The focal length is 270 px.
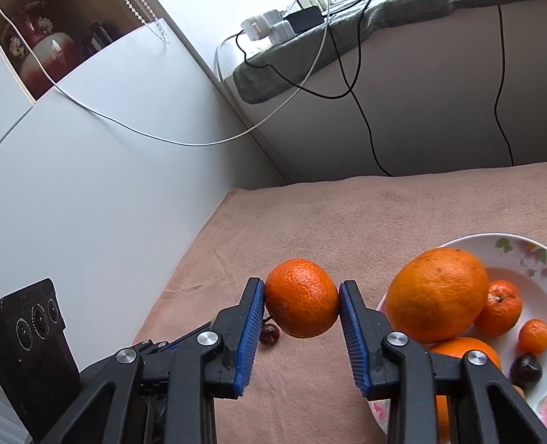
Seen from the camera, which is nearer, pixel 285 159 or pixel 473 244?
pixel 473 244

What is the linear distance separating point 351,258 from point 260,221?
0.180m

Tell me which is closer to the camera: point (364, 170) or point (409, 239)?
point (409, 239)

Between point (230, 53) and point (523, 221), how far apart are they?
598mm

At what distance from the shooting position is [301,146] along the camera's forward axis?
54.3 cm

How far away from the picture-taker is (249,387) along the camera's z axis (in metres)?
0.238

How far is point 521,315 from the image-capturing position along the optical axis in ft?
0.432

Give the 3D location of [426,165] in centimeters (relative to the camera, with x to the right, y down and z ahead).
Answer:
(26.4, -9.8, 41.4)

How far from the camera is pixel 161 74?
0.424 metres

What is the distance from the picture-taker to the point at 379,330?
3.20 inches

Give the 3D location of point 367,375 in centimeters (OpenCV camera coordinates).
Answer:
(2.6, 4.4, 6.5)

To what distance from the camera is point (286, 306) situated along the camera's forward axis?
10.6 cm

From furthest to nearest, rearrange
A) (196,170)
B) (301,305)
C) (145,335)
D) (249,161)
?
(249,161) > (196,170) > (145,335) > (301,305)

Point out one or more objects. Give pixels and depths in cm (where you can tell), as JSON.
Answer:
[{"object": "big orange", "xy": [436, 293], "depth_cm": 12.7}, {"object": "small tangerine", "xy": [498, 308], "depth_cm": 12.8}, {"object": "dark cherry", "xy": [526, 370]}]

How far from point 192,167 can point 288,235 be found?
9.52 inches

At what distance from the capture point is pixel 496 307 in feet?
0.423

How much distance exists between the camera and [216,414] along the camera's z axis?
0.233m

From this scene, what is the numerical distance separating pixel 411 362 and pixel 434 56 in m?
0.383
